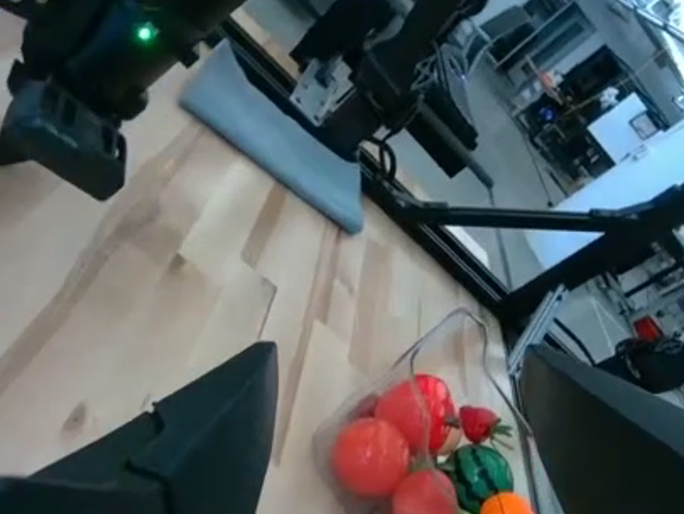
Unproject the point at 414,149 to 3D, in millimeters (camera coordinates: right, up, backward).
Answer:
(129, 190, -973)

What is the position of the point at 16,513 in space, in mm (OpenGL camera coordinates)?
(-21, -17, -35)

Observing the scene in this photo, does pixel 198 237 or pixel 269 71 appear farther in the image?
pixel 269 71

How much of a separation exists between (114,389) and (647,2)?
597.8cm

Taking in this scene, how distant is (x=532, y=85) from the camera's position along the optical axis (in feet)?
17.243

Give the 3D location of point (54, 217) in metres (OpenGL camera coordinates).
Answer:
(-0.182, 0.025, -0.350)

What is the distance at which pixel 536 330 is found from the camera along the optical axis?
30.08 inches

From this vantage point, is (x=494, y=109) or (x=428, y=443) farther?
(x=494, y=109)

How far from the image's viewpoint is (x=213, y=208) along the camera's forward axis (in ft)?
1.560

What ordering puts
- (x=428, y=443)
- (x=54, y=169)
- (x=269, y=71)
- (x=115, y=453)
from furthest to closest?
(x=269, y=71), (x=428, y=443), (x=54, y=169), (x=115, y=453)

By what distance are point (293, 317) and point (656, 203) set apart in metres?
0.524

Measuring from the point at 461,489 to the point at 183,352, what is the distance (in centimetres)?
24.2

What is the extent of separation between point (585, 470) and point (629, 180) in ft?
16.256

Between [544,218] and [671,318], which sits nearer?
[544,218]

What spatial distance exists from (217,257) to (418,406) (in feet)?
0.641

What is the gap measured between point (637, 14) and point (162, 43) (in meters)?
5.882

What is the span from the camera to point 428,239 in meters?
0.763

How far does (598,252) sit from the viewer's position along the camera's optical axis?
0.747 metres

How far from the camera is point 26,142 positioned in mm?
247

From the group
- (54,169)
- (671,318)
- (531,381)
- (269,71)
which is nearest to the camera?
(531,381)

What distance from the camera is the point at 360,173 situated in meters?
0.719

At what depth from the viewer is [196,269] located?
0.416 m

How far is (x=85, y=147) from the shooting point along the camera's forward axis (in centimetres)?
25.7
